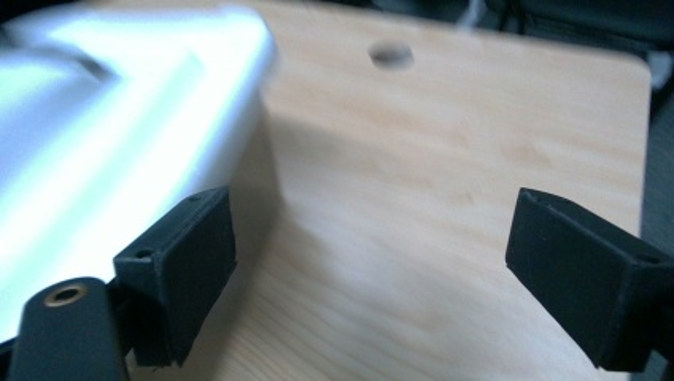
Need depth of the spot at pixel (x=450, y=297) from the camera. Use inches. 8.3 inches.
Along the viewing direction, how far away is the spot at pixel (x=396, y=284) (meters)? 0.218 meters.
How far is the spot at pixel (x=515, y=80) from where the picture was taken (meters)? 0.337 meters.
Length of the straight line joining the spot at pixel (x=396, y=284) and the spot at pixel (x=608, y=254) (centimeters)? 15.9 centimeters.
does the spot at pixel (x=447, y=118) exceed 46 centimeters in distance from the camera No.
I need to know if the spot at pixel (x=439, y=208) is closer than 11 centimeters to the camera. No.
